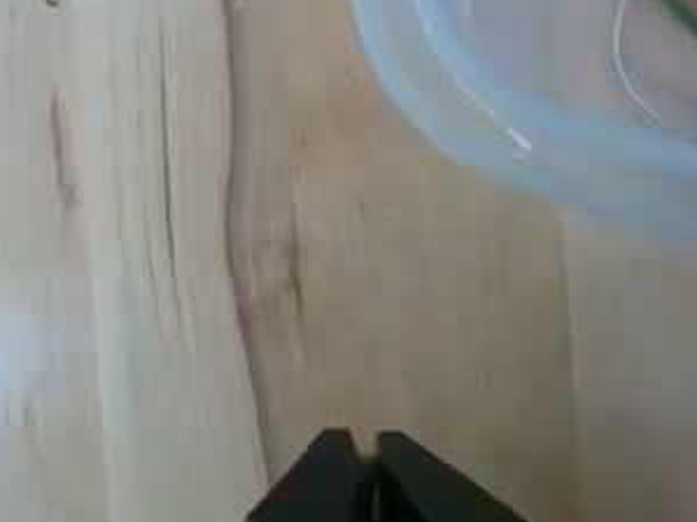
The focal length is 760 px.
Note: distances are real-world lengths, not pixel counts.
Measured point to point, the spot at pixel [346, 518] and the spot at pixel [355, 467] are 15 millimeters apart.
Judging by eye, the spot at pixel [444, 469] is 89 millimeters from the camera.
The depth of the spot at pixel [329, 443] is 98 millimeters.
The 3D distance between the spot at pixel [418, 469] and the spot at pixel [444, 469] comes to 3 millimeters.
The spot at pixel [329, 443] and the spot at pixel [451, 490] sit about 21 millimeters from each other.
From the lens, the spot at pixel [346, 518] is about 75 millimeters away.
